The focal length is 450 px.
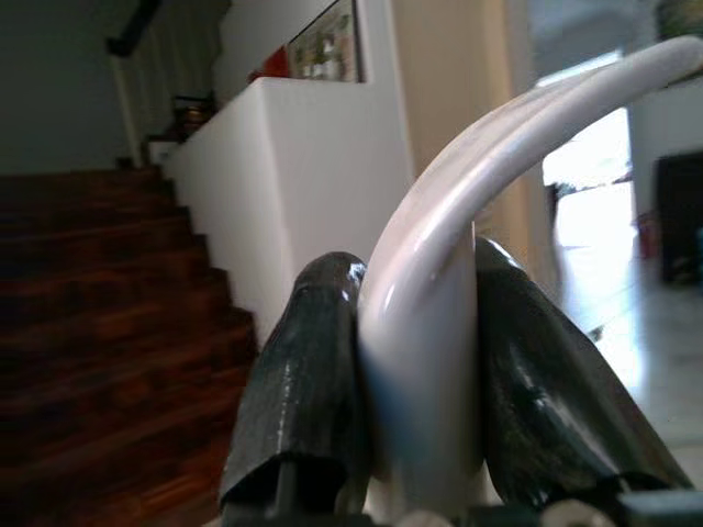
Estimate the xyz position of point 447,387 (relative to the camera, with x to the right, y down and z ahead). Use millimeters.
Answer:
(14, 19, 64)

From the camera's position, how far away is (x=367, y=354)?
2.56 inches

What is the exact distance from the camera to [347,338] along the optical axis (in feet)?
0.215

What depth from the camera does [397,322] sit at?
0.204 feet

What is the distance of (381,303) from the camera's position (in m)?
0.063

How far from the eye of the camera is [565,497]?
0.286 ft

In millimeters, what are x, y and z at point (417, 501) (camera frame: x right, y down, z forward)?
(10, 37, 68)

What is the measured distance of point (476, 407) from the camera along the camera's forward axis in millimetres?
67

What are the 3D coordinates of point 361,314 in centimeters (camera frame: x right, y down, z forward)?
(0.2, 0.9, 6.7)

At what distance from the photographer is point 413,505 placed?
6.8cm

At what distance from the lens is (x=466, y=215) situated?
6.2 cm

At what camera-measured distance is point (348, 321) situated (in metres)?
0.068
